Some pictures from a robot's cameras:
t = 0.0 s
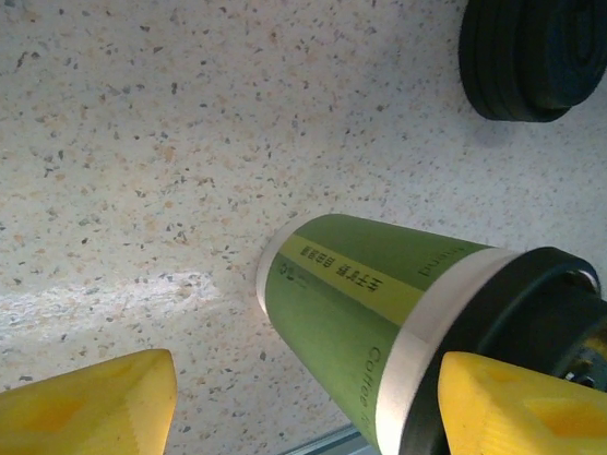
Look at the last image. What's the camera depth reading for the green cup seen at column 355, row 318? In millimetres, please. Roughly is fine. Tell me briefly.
Looks like 131 mm.
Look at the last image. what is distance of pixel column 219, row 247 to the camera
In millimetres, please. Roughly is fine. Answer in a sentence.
It's 184 mm away.
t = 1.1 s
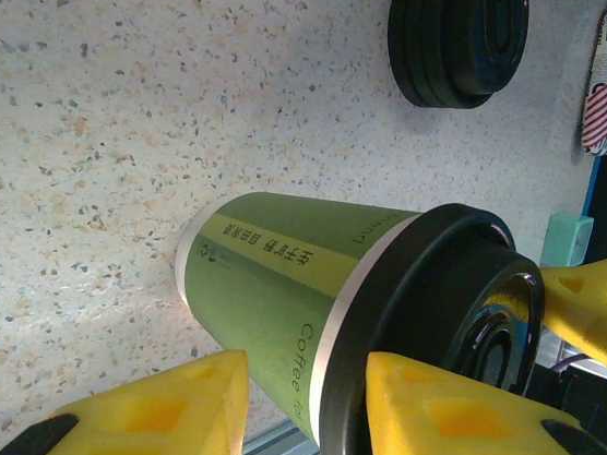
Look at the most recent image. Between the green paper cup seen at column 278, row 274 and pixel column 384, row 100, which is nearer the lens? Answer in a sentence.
It's the green paper cup seen at column 278, row 274.
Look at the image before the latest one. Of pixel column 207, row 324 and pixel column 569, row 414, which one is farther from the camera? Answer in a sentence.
I think pixel column 207, row 324.
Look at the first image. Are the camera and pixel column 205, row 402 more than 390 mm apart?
nope
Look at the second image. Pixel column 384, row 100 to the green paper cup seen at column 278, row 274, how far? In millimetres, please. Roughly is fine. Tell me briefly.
Looks like 161 mm.
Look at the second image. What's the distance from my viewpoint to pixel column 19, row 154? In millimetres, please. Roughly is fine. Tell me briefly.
131 mm, roughly.
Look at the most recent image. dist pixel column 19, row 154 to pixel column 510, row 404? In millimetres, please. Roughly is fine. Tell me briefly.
Just about 147 mm.
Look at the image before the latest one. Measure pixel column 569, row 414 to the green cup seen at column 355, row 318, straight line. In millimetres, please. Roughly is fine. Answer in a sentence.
I'd say 66 mm.
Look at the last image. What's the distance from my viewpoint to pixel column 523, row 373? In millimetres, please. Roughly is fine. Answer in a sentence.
The depth is 132 mm.
